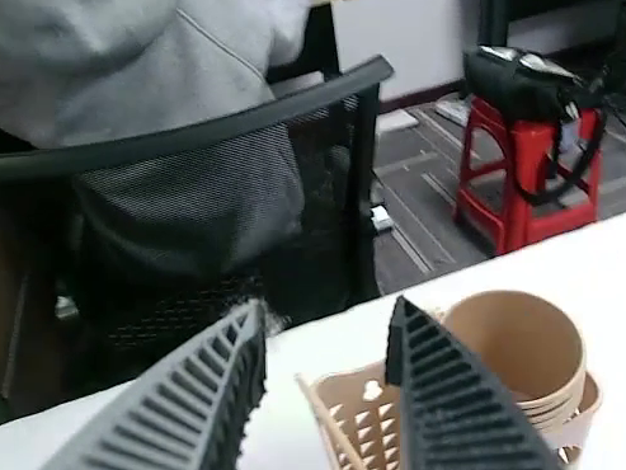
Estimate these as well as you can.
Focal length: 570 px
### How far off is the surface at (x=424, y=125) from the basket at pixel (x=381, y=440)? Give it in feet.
7.0 ft

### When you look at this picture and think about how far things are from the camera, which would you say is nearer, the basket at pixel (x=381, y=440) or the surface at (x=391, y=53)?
the basket at pixel (x=381, y=440)

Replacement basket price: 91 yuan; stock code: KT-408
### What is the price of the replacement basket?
91 yuan

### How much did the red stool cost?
Can't tell from the photo.

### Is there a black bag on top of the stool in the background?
Yes, there is.

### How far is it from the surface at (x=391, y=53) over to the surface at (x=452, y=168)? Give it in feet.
1.9 ft

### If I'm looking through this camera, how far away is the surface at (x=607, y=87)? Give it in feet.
7.8 ft

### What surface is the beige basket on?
It is on a white tabletop.

